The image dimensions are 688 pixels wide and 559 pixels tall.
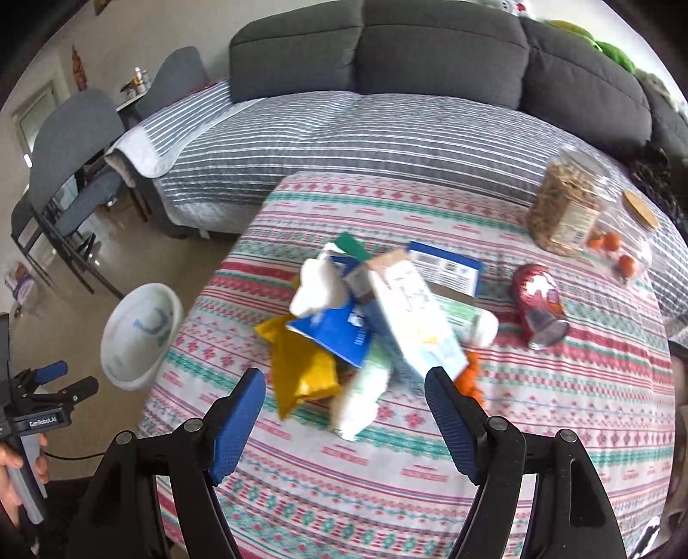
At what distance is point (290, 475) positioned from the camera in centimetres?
19.2

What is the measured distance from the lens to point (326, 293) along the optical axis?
21.7 cm

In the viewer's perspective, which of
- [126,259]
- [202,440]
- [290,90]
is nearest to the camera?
[202,440]

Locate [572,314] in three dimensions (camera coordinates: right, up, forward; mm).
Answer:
(281, -15, 240)

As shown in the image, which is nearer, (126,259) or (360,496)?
(360,496)

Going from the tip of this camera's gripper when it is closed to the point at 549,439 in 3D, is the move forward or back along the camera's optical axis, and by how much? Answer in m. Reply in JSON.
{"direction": "back", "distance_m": 0.068}

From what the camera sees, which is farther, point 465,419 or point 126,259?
point 126,259

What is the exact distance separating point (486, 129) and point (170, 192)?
86.6 centimetres

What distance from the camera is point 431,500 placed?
16.7 cm

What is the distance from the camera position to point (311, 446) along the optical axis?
0.21m

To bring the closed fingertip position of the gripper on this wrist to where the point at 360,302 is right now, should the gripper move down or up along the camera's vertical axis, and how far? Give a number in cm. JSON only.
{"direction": "up", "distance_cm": 3.6}

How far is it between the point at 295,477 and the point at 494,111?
0.89m

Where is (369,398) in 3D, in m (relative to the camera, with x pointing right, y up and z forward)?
(0.019, -0.076, 0.198)

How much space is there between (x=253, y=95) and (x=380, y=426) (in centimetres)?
115.6

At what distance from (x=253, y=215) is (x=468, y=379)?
622 mm

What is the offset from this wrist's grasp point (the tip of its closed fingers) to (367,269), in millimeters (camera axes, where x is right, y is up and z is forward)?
(15, 60, 67)

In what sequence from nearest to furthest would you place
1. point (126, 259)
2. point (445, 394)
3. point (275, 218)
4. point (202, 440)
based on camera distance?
point (202, 440)
point (445, 394)
point (275, 218)
point (126, 259)

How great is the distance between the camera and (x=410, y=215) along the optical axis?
36.0 cm

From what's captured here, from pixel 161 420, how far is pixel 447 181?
534 mm

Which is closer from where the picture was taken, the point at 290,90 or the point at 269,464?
the point at 269,464

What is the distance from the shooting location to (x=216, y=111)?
75.9 centimetres

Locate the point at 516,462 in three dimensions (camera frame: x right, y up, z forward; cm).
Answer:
(4.8, -4.5, 5.3)

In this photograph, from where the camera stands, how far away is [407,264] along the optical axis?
0.21 metres

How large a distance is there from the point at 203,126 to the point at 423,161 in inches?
28.84

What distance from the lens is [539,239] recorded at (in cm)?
30.2

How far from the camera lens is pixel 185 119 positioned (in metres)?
0.65

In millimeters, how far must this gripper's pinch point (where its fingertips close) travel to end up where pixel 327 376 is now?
72
